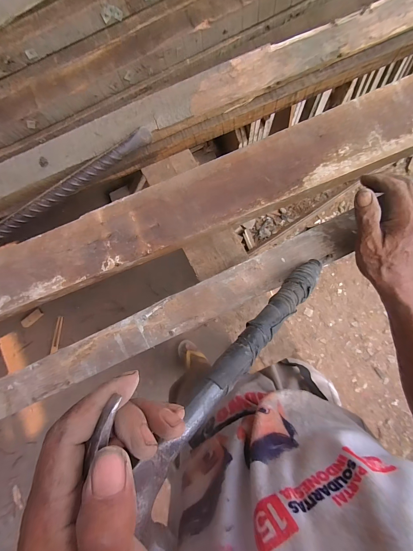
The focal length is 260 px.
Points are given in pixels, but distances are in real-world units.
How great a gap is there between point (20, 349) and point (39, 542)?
146.3 centimetres

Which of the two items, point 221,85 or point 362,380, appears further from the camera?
point 362,380

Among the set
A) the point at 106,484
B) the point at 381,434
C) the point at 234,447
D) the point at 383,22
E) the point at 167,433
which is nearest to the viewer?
the point at 106,484

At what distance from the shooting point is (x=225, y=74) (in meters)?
0.426

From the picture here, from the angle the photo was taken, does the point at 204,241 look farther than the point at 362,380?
No

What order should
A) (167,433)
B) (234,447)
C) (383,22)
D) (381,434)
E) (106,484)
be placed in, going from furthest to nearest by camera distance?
(381,434)
(383,22)
(234,447)
(167,433)
(106,484)

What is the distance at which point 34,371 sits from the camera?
1.276 ft

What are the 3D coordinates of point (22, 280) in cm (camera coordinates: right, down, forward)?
(-32.6, 0.8, 45.5)

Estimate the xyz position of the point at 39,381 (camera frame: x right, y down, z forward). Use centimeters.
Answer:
(-25.2, 16.1, 38.9)

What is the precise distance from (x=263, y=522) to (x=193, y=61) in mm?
651

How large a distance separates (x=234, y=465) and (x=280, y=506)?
76 mm

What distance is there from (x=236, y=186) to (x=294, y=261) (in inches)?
6.40

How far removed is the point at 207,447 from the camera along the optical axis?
0.332 metres

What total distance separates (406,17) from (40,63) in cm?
62.4

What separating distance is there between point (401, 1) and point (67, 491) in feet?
2.379

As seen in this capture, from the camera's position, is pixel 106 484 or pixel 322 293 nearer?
pixel 106 484

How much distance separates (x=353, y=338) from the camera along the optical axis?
1248 mm

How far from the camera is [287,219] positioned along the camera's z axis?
1.308 m

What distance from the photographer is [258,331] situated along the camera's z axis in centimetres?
24.3

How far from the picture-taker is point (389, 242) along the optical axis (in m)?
0.300

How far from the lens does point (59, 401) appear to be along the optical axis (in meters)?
1.335

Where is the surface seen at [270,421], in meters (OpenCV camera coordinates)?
(0.079, 0.178, 0.315)

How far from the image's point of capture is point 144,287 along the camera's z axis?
137.0 centimetres
